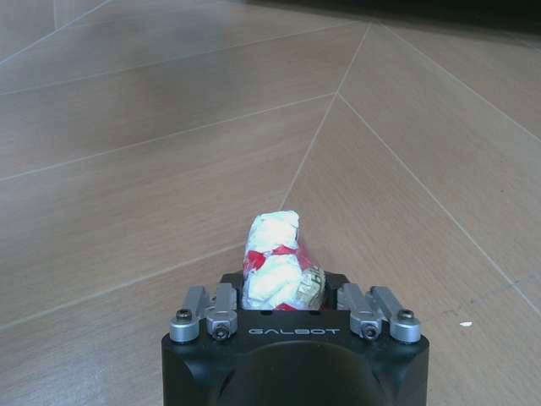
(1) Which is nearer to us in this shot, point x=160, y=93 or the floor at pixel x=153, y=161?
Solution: The floor at pixel x=153, y=161.
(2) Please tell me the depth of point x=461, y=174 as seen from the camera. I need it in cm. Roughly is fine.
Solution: 29 centimetres.
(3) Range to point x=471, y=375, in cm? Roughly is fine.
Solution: 19 centimetres.
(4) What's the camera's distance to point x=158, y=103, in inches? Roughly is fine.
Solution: 14 inches.
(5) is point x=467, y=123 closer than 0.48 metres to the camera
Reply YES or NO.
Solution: YES.
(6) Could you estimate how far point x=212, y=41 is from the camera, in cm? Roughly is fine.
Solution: 43 centimetres.
